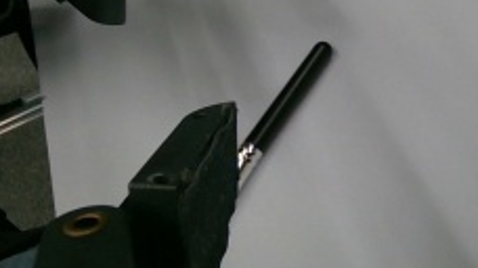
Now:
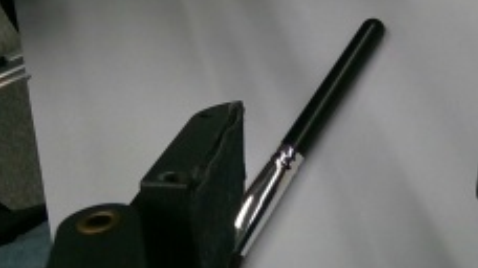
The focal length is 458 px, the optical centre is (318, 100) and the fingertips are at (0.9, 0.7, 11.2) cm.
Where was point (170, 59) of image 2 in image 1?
[159, 83]
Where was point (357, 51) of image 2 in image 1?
[309, 67]
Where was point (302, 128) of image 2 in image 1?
[261, 130]
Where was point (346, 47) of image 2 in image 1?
[300, 65]
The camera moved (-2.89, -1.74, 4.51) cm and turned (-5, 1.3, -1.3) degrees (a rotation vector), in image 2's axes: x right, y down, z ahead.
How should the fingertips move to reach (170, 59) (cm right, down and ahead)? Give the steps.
Match in image 1: (159, 83)
Lens distortion: small
Corrected for the turn = (159, 83) rotated by (5, -1.3, 1.3) degrees = (147, 39)
Shift in x = 147 - 170 = -23 px
Pixels from centre = 147 - 318 = -171 px
Depth = (focal length · move right - pixels from centre · move ahead) / shift = (458 · (-2.89) - (-171) · 4.51) / (-23) = (-1323.62 - (-771.21)) / (-23) = -552.41 / (-23) = 24.0 cm
Right of the camera = (x - centre x) · depth / focal length = (170 - 318) · 24.0 / 458 = -7.8 cm
Down from the camera = (y - centre y) · depth / focal length = (59 - 100) · 24.0 / 458 = -2.1 cm
Offset = (right, down, depth) - fingertips = (-7.8, -2.1, 24.0) - (0.9, 0.7, 11.2) = (-8.7, -2.8, 12.8) cm
Between the fingers? no
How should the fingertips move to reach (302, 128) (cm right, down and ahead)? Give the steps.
Match in image 1: (261, 130)
Lens distortion: small
Corrected for the turn = (261, 130) rotated by (5, -1.3, 1.3) degrees = (250, 89)
Shift in x = 250 - 302 = -52 px
Pixels from centre = 250 - 318 = -68 px
Depth = (focal length · move right - pixels from centre · move ahead) / shift = (458 · (-2.89) - (-68) · 4.51) / (-52) = (-1323.62 - (-306.68)) / (-52) = -1016.94 / (-52) = 19.6 cm
Right of the camera = (x - centre x) · depth / focal length = (302 - 318) · 19.6 / 458 = -0.7 cm
Down from the camera = (y - centre y) · depth / focal length = (128 - 100) · 19.6 / 458 = 1.2 cm
Offset = (right, down, depth) - fingertips = (-0.7, 1.2, 19.6) - (0.9, 0.7, 11.2) = (-1.6, 0.5, 8.4) cm
Between the fingers? no
